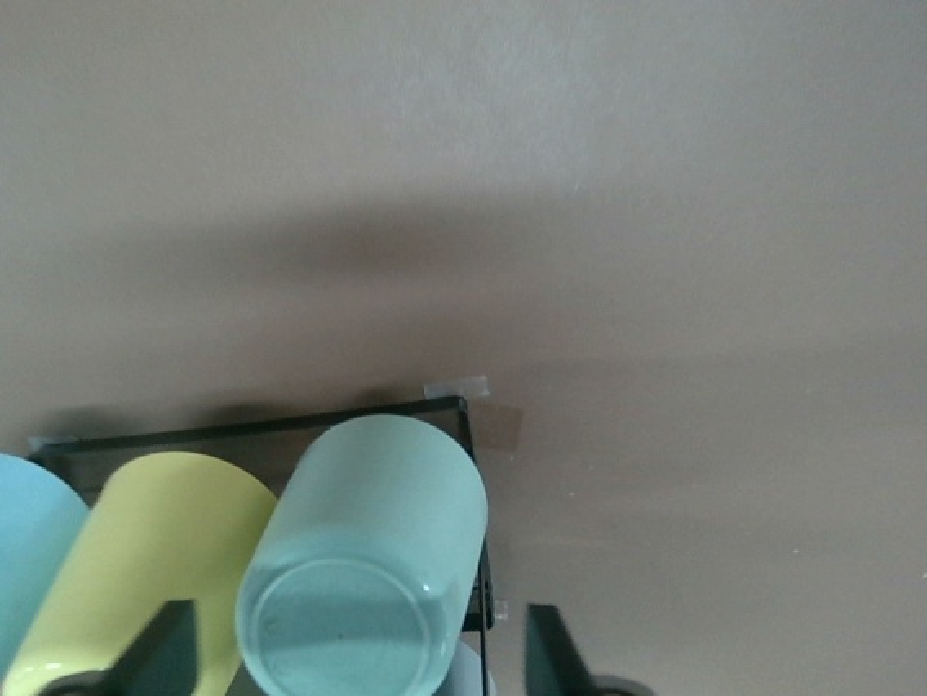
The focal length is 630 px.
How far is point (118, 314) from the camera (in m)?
0.300
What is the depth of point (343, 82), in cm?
25.9
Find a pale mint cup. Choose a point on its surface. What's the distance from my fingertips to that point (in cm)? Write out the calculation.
Where the fingertips would meet: pixel (367, 624), depth ≈ 16.4 cm
Pale mint cup: pixel (364, 564), depth ≈ 15.0 cm
Ahead = object depth − fingertip depth = 15.0 − 16.4 = -1.4 cm
Right of the fingertips ≈ 0.0 cm
Down from the fingertips ≈ -1.9 cm
Total distance = √(ahead² + right² + down²) = √((-1.4)² + 0.0² + (-1.9)²) = 2.4 cm
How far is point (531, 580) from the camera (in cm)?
34.2
